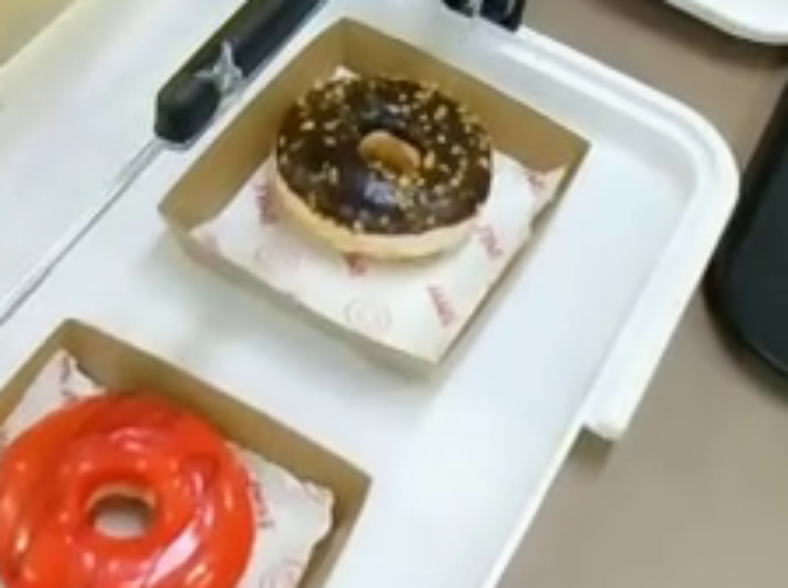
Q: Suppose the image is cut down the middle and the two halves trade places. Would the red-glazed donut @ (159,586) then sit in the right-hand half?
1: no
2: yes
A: 2
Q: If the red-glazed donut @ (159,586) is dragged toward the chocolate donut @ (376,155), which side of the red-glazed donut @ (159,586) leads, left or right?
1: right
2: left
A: 1
